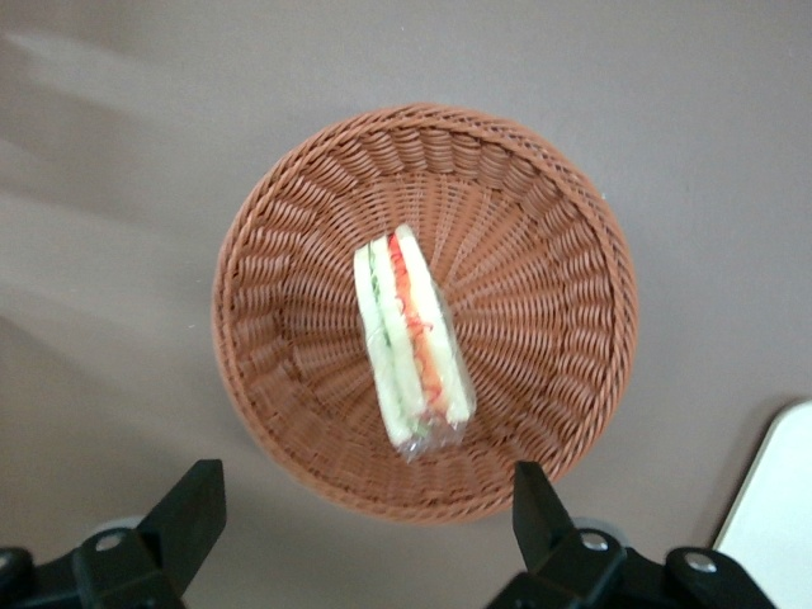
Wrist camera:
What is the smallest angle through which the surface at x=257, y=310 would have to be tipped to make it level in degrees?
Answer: Approximately 61°.
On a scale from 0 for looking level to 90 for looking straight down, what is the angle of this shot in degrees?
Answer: Approximately 81°.
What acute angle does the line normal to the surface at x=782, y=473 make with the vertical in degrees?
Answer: Approximately 2°.
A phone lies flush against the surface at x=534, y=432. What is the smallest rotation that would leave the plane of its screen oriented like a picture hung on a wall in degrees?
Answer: Approximately 30°.
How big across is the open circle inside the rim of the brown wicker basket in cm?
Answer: Approximately 27 centimeters.
